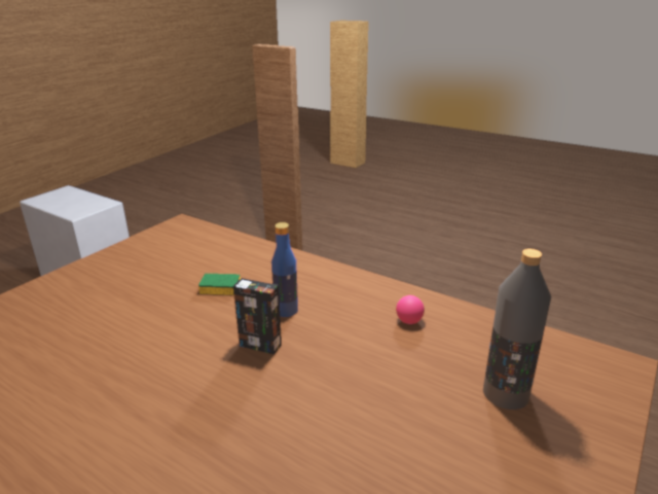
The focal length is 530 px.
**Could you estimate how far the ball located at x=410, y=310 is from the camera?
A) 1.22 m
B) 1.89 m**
A

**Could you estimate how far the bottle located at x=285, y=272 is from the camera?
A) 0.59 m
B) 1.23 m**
B

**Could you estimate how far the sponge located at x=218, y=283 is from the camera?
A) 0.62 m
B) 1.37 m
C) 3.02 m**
B

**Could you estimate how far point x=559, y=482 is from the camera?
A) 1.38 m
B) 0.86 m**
B

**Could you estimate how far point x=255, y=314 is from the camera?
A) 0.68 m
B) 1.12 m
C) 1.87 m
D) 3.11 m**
B

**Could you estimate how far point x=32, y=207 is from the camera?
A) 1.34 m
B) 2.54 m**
B

